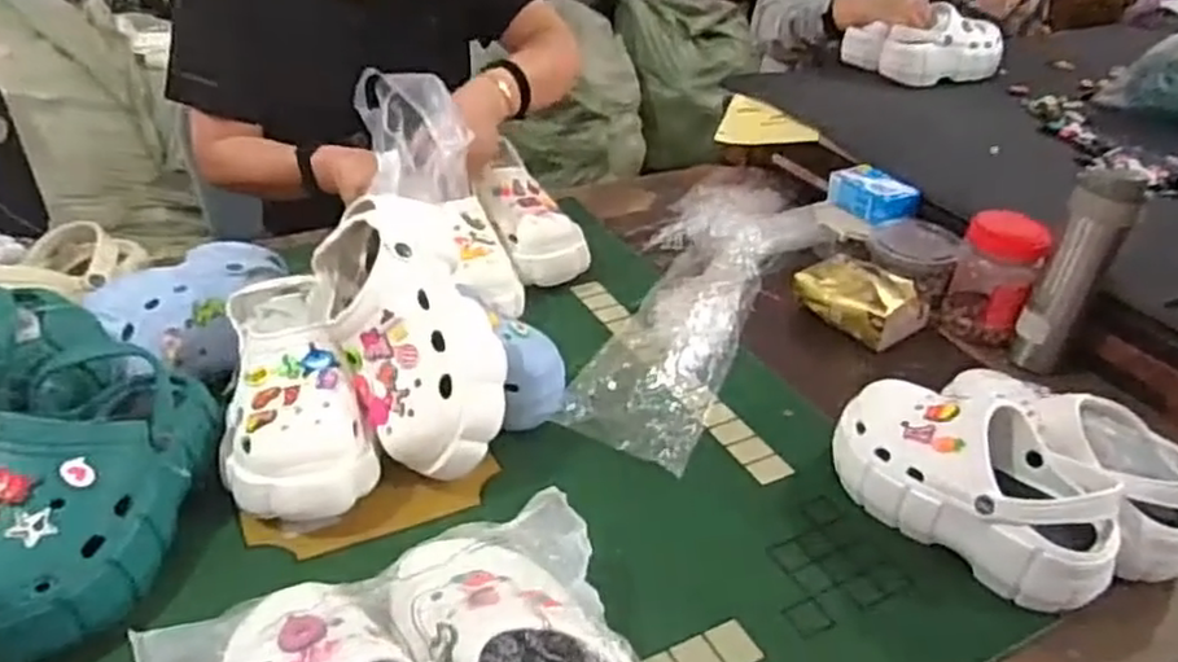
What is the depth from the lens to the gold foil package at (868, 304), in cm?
102.0
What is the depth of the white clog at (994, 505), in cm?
72.1
